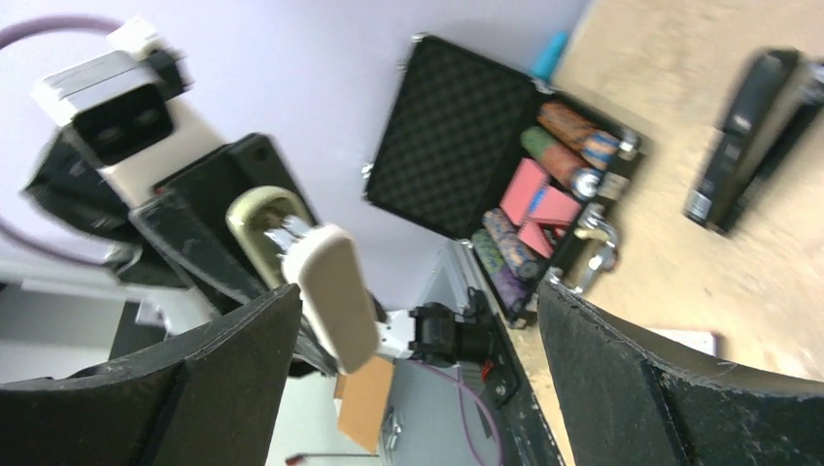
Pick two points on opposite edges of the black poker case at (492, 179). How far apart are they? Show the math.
True size ≈ 28.8 cm
Edge pixels: (466, 241), (535, 79)
Size in pixels = √((535 - 466)² + (241 - 79)²) = 176 px
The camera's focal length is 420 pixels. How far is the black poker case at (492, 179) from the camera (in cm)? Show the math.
Depth = focal length · true size / size in pixels = 420 · 28.8 / 176 = 68.7 cm
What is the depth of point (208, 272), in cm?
20.7
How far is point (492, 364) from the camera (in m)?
0.660
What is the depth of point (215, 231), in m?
0.225
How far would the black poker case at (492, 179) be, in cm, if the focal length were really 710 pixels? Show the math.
Depth = focal length · true size / size in pixels = 710 · 28.8 / 176 = 116.2 cm
